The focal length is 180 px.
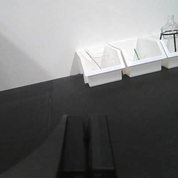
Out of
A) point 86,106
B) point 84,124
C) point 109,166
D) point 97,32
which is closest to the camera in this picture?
point 109,166

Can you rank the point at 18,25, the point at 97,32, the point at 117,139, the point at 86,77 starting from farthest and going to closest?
the point at 97,32, the point at 18,25, the point at 86,77, the point at 117,139

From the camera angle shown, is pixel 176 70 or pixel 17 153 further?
pixel 176 70

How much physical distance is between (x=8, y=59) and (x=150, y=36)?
664 mm

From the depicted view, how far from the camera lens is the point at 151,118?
1.502 feet

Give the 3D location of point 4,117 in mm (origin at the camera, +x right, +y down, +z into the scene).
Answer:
(-276, 92, 607)

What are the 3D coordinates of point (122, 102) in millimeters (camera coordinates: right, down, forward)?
(102, 40, 556)

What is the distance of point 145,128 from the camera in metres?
0.43

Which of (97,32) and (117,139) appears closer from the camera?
(117,139)

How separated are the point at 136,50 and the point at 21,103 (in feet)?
1.90

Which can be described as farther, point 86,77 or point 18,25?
point 18,25

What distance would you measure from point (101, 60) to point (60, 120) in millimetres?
353

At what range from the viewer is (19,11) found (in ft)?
2.48

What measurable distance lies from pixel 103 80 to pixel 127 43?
281 mm

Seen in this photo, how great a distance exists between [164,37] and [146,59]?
0.16m

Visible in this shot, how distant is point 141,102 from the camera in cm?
53.8

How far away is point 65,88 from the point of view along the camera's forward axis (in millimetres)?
743

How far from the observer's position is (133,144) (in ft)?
1.27

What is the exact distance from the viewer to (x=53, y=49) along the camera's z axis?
838 millimetres

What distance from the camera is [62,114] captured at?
0.55m

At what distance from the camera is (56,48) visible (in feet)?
2.76

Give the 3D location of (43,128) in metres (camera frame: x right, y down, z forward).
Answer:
(-0.124, 0.107, 0.503)

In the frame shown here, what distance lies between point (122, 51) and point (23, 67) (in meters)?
0.45
